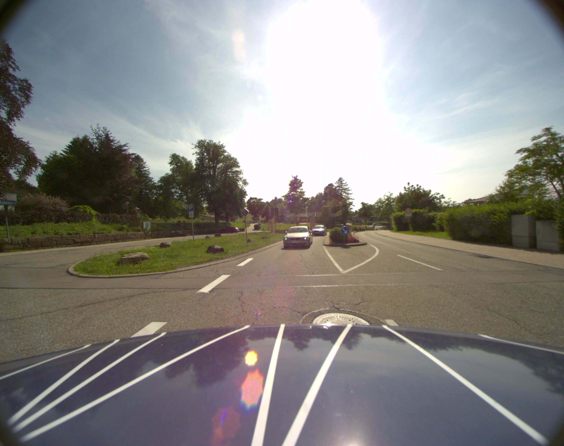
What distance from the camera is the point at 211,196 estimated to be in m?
41.3

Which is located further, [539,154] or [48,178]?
[48,178]

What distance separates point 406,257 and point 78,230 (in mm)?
24119

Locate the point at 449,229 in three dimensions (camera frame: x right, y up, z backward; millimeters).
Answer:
(11762, -298, -14039)

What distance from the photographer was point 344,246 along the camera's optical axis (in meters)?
12.7

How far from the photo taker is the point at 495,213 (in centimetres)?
1055

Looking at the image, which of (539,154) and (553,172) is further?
(539,154)

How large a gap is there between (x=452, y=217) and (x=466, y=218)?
140 cm

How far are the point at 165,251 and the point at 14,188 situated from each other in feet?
32.4

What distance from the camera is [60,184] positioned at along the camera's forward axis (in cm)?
4617

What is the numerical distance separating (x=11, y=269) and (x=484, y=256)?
1896cm

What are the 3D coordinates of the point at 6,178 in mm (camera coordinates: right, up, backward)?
(-15622, 2651, -11178)

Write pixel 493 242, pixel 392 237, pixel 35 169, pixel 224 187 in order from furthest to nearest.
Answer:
pixel 224 187, pixel 392 237, pixel 35 169, pixel 493 242

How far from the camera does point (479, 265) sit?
23.3 ft

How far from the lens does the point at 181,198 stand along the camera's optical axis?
66054 millimetres

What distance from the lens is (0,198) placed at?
1110 cm

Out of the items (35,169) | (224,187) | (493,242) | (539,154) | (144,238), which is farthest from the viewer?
(224,187)

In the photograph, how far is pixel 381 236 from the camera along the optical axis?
76.3 feet

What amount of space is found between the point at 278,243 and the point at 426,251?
1052 centimetres

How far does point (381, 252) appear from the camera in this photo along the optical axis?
10.6m

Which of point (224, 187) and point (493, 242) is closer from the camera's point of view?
point (493, 242)

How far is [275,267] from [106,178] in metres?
63.5

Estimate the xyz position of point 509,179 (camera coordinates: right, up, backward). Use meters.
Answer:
(11.46, 2.34, -10.05)
